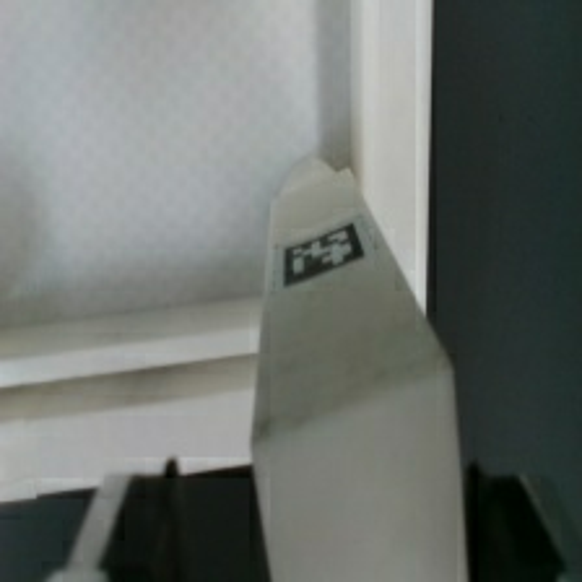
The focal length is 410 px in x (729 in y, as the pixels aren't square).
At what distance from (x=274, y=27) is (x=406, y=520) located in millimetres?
145

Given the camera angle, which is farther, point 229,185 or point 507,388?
point 507,388

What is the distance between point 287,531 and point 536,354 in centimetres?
19.6

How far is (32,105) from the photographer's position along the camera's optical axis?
7.05 inches

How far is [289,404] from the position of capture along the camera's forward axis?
67 mm

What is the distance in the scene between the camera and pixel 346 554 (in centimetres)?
6.5

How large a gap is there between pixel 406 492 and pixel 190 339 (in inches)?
4.95

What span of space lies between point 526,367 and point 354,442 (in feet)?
0.620

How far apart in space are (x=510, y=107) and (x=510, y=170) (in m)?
0.017

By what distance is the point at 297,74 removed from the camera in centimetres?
18.3

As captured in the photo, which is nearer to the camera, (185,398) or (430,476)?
(430,476)

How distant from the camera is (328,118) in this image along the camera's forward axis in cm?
18.7

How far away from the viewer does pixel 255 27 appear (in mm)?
179

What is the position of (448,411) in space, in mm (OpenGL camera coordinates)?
(24, -11, -63)

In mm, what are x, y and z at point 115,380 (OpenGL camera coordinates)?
(-77, -23, -178)

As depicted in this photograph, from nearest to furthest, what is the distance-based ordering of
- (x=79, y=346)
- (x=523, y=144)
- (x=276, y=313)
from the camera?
(x=276, y=313) → (x=79, y=346) → (x=523, y=144)

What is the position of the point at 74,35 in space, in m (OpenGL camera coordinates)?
(-0.094, 0.060, -0.176)

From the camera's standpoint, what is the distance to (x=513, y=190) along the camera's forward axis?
7.85 inches

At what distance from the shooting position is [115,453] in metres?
0.179

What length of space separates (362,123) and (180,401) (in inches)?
3.97

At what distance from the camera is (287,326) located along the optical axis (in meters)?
0.086

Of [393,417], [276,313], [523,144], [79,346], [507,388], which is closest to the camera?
[393,417]
